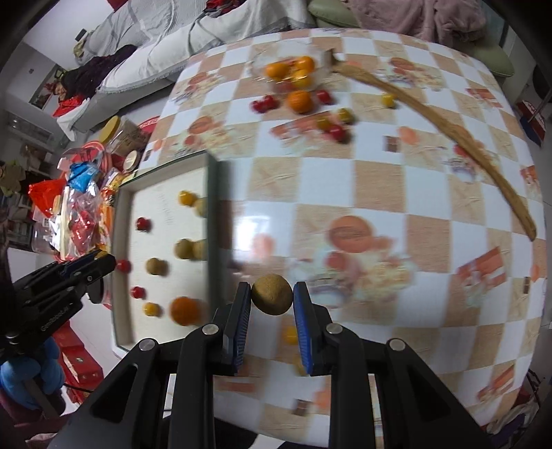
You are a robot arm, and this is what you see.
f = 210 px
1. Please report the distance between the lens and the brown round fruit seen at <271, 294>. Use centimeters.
Estimated at 12.0 centimeters.
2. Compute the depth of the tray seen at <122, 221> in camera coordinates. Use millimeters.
Somewhere near 322 millimeters.
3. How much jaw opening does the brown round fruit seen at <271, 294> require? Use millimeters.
Probably around 27 millimeters.
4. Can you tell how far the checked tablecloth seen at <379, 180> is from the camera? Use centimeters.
Estimated at 22.4 centimeters.
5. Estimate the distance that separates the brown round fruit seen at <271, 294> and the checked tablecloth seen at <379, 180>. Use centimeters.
Around 19.4 centimeters, point to point.
